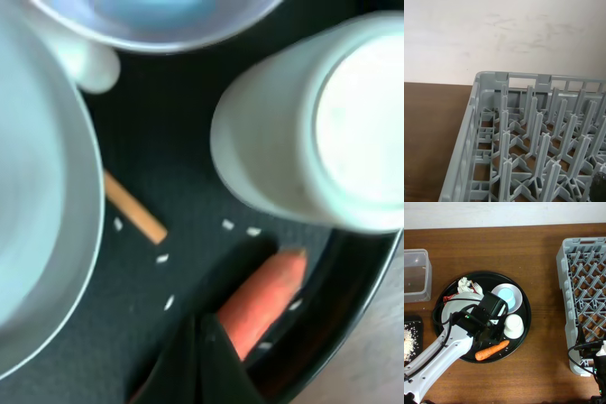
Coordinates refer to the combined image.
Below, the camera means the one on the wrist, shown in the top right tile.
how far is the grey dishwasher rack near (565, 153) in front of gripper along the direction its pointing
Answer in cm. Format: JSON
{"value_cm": 20.6}

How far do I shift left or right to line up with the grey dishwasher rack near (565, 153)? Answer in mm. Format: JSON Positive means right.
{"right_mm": 117}

